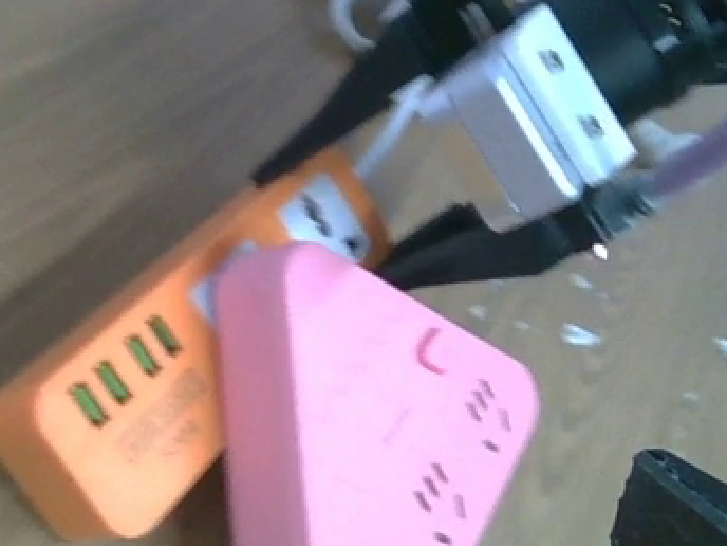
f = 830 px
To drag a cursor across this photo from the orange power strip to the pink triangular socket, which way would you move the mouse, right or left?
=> right
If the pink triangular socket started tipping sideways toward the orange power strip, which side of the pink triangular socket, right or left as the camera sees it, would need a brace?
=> left
